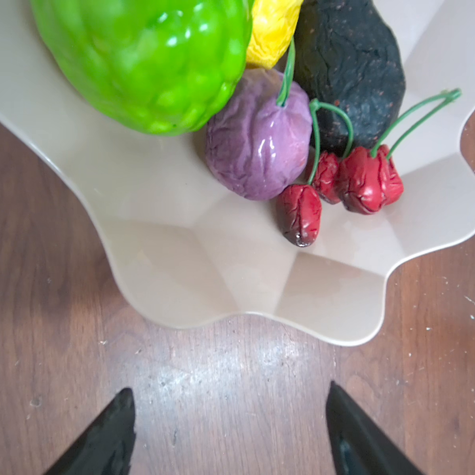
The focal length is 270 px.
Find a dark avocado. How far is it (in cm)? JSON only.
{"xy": [352, 74], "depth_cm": 13.2}
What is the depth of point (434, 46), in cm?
17.4
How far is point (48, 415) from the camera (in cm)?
14.8
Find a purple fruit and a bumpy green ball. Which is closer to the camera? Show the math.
Purple fruit: pixel (257, 139), depth ≈ 12.1 cm
Bumpy green ball: pixel (142, 61), depth ≈ 8.1 cm
Depths: 8.1 < 12.1
Answer: bumpy green ball
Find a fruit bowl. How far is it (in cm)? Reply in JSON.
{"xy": [187, 254], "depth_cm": 12.6}
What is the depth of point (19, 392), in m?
0.143
